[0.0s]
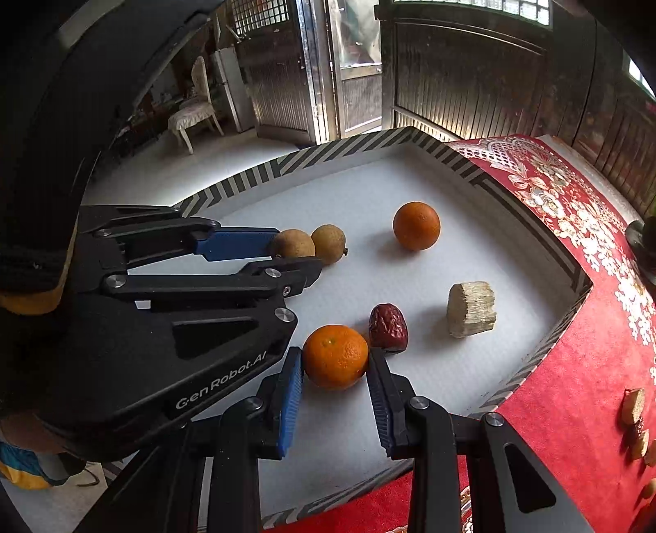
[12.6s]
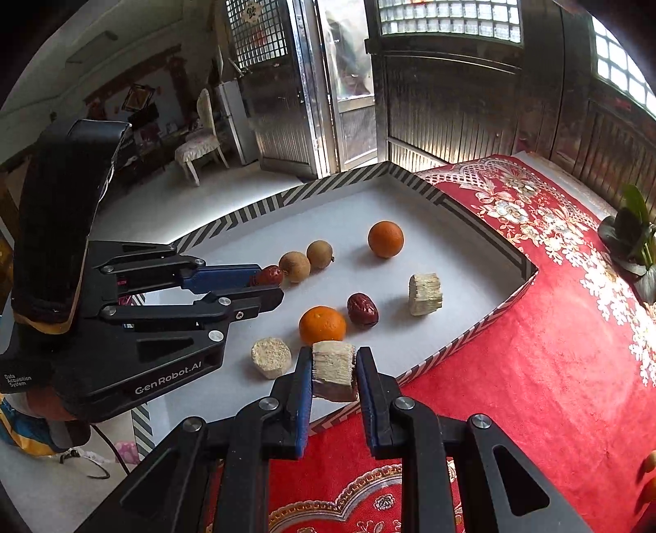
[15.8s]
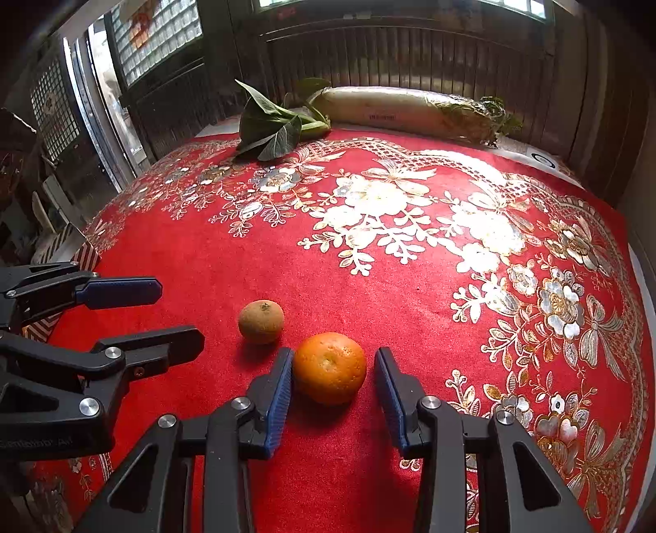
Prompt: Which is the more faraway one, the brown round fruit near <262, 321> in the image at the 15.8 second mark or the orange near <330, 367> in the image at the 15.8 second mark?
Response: The brown round fruit

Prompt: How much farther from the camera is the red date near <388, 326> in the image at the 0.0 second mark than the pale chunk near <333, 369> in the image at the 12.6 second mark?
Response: 23 millimetres

